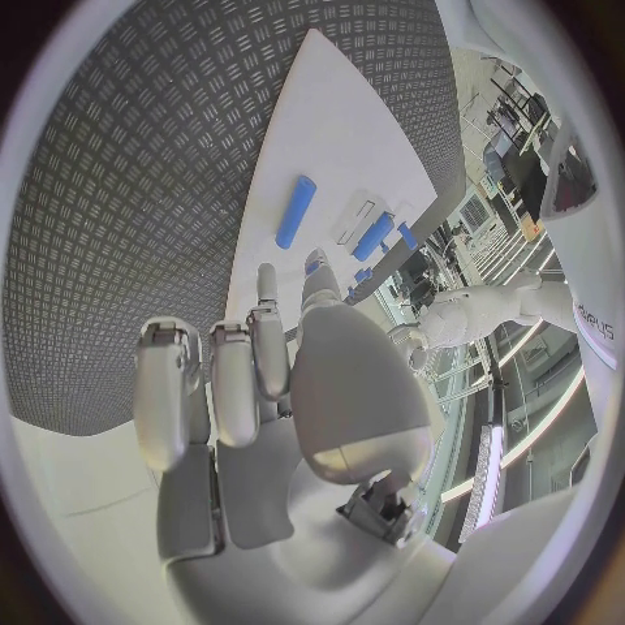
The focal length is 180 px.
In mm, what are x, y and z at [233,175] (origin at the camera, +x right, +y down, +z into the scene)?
(-46, -68, 91)

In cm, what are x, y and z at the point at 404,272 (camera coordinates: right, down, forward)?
(106.0, -34.0, 171.6)

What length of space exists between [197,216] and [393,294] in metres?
2.179

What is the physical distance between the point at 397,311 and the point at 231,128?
90.38 inches

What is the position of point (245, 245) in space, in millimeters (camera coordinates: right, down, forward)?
(-52, -45, 140)

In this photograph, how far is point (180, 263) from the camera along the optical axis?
0.115 metres

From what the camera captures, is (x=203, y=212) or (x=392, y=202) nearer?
(x=203, y=212)

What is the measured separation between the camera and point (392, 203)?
0.712 feet

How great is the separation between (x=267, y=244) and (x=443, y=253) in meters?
0.902

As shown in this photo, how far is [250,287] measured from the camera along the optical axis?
193 millimetres

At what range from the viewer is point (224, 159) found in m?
0.081

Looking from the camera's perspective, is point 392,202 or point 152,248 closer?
point 152,248

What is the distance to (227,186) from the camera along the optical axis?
0.095m

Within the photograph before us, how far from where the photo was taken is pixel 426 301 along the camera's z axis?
161.1cm

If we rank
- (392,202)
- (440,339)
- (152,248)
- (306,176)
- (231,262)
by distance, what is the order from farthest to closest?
1. (440,339)
2. (392,202)
3. (231,262)
4. (306,176)
5. (152,248)

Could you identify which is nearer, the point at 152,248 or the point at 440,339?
the point at 152,248

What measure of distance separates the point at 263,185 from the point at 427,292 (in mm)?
1974

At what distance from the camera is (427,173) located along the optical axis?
0.666ft

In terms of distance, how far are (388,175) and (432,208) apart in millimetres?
299

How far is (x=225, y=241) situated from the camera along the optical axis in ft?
0.422

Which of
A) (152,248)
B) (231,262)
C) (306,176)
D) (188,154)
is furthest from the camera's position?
(231,262)

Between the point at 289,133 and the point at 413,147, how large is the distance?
0.158 meters

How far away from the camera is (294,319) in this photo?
381 mm
